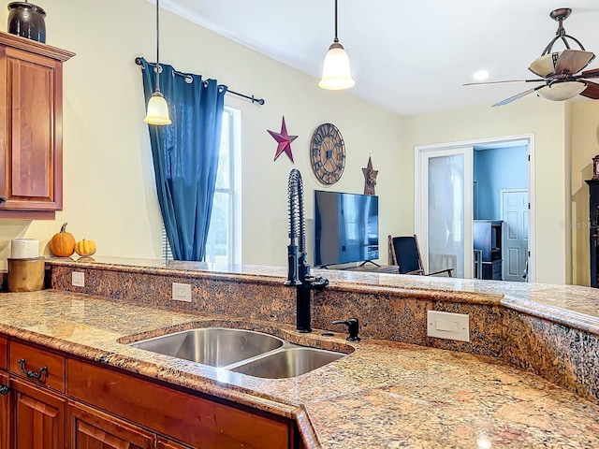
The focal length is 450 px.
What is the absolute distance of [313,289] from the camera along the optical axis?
1545mm

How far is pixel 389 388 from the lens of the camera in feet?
3.29

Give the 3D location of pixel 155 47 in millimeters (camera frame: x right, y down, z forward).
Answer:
(-997, -1231, 3094)

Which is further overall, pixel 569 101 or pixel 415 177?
pixel 415 177

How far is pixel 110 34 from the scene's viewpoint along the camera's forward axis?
2.83m

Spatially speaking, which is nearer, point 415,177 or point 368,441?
point 368,441

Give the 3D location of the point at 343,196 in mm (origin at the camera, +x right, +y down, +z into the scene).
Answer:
(470, -292, 4715)

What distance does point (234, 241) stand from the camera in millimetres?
3801

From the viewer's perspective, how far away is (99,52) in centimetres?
277

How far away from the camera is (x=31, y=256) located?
236 cm

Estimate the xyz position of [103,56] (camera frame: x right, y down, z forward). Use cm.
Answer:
(-123, -105, 279)

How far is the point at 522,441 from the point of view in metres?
0.75

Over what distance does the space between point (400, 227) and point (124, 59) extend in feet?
14.5

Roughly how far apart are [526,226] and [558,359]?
7413 millimetres

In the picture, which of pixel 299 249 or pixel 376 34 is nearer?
pixel 299 249

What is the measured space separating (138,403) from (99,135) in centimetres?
204

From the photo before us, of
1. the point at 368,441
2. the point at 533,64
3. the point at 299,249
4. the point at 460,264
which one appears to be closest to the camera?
the point at 368,441

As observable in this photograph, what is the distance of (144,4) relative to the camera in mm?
3018

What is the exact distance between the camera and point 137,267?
6.88ft

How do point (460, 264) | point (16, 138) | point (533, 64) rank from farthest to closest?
point (460, 264), point (533, 64), point (16, 138)

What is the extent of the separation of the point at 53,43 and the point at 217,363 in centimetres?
209

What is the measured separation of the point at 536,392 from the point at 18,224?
8.40 ft

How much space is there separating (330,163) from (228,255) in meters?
1.74
